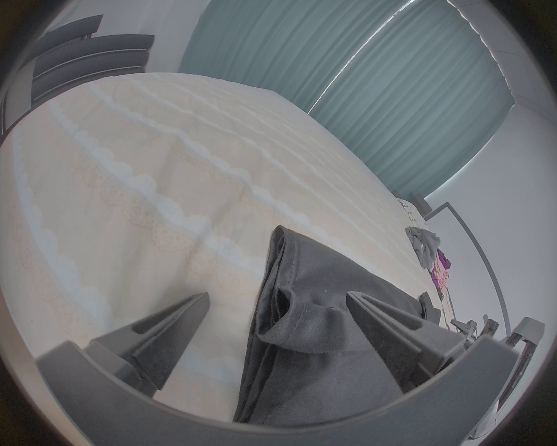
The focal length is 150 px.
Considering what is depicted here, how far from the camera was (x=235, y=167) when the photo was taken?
160mm

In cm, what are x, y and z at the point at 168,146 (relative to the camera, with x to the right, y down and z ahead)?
(-11.0, -7.7, 12.0)

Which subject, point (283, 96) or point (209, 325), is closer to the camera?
point (209, 325)

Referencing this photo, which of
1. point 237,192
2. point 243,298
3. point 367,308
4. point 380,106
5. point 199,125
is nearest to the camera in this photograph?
point 367,308

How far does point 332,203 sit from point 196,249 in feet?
0.74

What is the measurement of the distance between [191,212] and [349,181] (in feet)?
1.40

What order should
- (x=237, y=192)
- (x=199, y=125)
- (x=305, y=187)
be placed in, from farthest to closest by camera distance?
(x=305, y=187) → (x=199, y=125) → (x=237, y=192)

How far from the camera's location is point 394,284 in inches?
9.02

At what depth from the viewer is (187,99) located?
20.0 centimetres

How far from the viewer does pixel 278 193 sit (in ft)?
0.59

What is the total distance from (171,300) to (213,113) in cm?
28.1

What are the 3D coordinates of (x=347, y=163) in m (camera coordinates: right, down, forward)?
(0.297, -0.256, 0.579)

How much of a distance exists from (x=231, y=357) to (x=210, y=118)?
0.29 meters

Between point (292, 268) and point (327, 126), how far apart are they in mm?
1639

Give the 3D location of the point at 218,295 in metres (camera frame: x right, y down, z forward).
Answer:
(-0.037, 0.045, 0.086)

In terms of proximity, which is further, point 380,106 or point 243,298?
point 380,106

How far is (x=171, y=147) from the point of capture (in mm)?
122

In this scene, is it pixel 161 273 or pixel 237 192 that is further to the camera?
pixel 237 192

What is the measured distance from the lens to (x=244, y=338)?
0.08 m

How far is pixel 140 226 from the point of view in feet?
0.25

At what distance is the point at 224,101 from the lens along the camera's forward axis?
0.28 meters

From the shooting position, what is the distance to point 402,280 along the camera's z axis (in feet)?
0.87

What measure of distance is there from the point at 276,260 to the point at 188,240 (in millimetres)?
68
